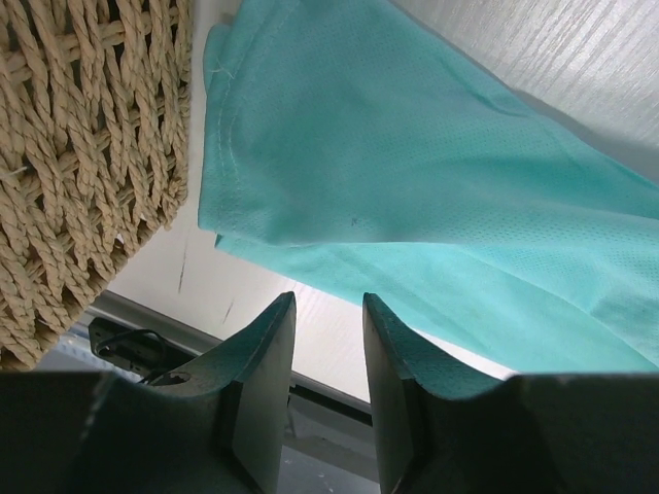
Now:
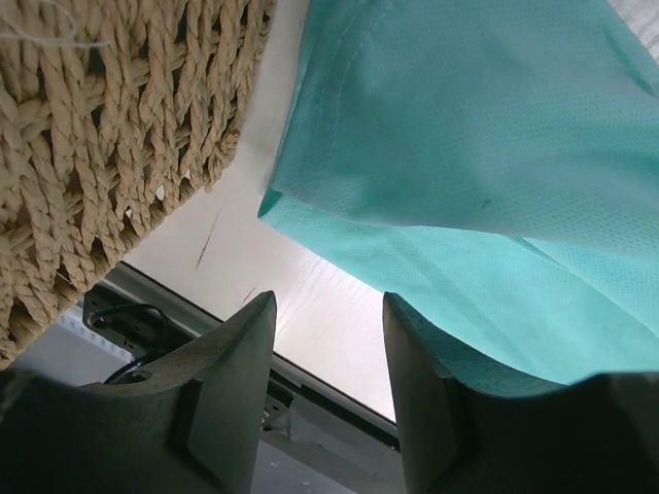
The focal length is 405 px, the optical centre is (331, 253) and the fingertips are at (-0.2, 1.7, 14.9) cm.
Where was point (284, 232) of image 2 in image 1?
[239, 256]
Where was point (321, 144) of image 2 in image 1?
[230, 189]
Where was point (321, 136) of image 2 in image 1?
[228, 182]
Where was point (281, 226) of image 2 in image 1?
[235, 252]
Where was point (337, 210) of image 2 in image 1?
[257, 238]
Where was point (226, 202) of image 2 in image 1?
[190, 233]
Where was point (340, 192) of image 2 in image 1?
[254, 224]
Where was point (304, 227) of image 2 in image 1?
[253, 250]
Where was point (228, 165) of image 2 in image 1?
[183, 203]
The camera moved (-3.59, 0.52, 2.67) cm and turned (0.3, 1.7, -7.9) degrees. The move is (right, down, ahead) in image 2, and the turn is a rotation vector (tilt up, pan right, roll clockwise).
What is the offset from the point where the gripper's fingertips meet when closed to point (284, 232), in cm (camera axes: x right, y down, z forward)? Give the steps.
Match in image 1: (239, 256)
Lens distortion: small
Without the rotation = (239, 256) rotated by (-0.3, -1.7, 7.9) degrees = (227, 245)
Disparity in x = 227 - 284 = -57 px
Pixels from centre = 227 - 331 = -104 px
Depth = (focal length * move right - pixels from centre * move ahead) / disparity = (405 * (-3.59) - (-104) * 2.67) / (-57) = (-1453.95 - (-277.68)) / (-57) = -1176.27 / (-57) = 20.6 cm
Right of the camera = (x - centre x) * depth / focal length = (284 - 331) * 20.6 / 405 = -2.4 cm
Down from the camera = (y - centre y) * depth / focal length = (232 - 253) * 20.6 / 405 = -1.1 cm
From the fingertips = (right, down, depth) - fingertips = (-2.4, -1.1, 20.6) - (-0.2, 1.7, 14.9) = (-2.2, -2.8, 5.7) cm
Is that point where the fingertips would close? no
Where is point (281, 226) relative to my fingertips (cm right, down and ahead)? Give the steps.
Match in image 1: (235, 252)
Lens distortion: small
Without the rotation = (235, 252) rotated by (-0.3, -1.7, 7.9) degrees = (223, 240)
Disparity in x = 223 - 281 = -58 px
Pixels from centre = 223 - 331 = -108 px
Depth = (focal length * move right - pixels from centre * move ahead) / disparity = (405 * (-3.59) - (-108) * 2.67) / (-58) = (-1453.95 - (-288.36)) / (-58) = -1165.59 / (-58) = 20.1 cm
Right of the camera = (x - centre x) * depth / focal length = (281 - 331) * 20.1 / 405 = -2.5 cm
Down from the camera = (y - centre y) * depth / focal length = (226 - 253) * 20.1 / 405 = -1.3 cm
From the fingertips = (right, down, depth) - fingertips = (-2.5, -1.3, 20.1) - (-0.2, 1.7, 14.9) = (-2.3, -3.0, 5.2) cm
Is that point where the fingertips would close? no
